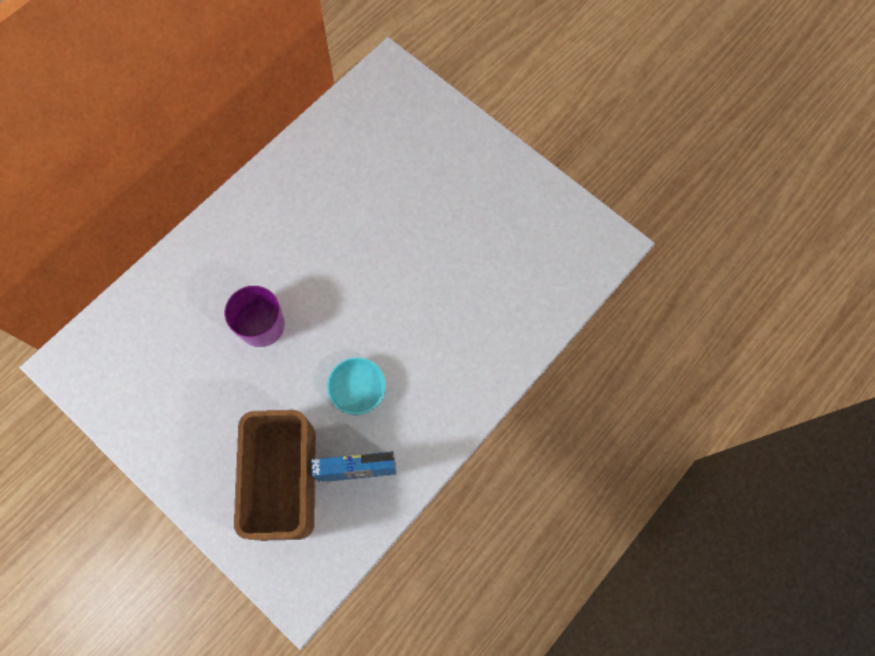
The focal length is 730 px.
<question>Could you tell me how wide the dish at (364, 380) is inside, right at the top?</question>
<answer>Roughly 7 cm.</answer>
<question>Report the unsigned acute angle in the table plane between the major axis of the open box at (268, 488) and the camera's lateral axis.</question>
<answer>Roughly 88 deg.</answer>
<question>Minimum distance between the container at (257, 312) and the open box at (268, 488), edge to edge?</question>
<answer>Roughly 10 cm.</answer>
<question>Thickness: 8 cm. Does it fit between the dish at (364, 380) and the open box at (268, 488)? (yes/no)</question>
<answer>No.</answer>
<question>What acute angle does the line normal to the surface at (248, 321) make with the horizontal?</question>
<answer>Roughly 89 deg.</answer>
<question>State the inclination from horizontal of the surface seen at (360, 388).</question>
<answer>Roughly 0 deg.</answer>
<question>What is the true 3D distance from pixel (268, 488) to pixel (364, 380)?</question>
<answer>Roughly 18 cm.</answer>
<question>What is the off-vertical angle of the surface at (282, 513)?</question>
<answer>Roughly 90 deg.</answer>
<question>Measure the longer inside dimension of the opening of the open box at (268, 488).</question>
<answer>Roughly 13 cm.</answer>
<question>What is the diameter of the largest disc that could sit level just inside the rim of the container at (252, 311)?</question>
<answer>Roughly 7 cm.</answer>
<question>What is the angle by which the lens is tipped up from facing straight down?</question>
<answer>Roughly 18 deg.</answer>
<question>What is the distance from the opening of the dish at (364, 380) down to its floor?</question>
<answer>Roughly 2 cm.</answer>
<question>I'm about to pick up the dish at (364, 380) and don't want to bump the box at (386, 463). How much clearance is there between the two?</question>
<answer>Roughly 6 cm.</answer>
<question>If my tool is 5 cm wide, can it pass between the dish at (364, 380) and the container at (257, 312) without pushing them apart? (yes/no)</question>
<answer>Yes.</answer>
